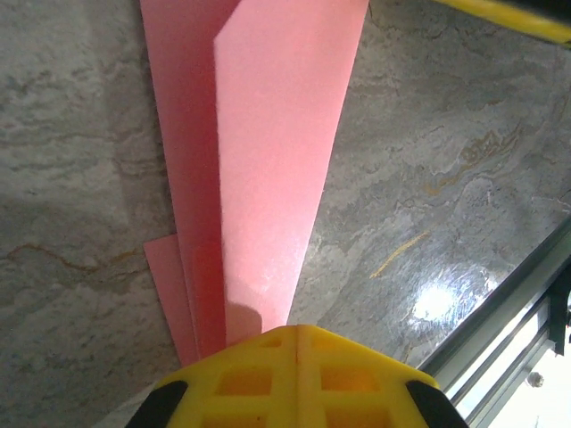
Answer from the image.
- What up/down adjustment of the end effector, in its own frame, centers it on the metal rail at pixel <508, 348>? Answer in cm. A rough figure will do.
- 10 cm down
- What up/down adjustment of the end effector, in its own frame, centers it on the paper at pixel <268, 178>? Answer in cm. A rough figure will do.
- 4 cm up
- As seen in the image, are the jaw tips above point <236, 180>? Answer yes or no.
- No
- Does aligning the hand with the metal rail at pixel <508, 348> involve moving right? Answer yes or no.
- Yes
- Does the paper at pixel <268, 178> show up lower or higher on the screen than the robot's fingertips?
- Higher
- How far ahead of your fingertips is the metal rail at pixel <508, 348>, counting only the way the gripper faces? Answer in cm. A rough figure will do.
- 10 cm
